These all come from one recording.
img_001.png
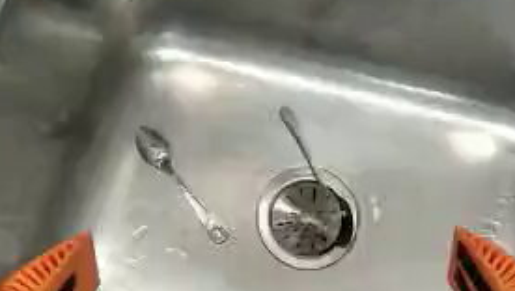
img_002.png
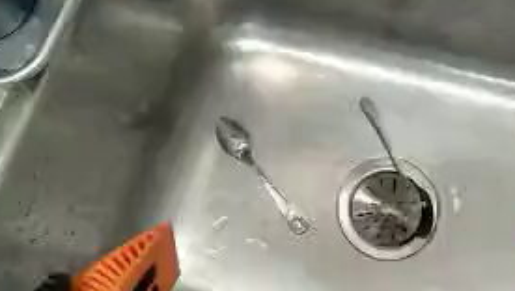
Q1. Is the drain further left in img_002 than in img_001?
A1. no

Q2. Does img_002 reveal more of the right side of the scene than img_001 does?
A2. no

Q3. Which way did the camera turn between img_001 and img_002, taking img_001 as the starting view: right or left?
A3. left

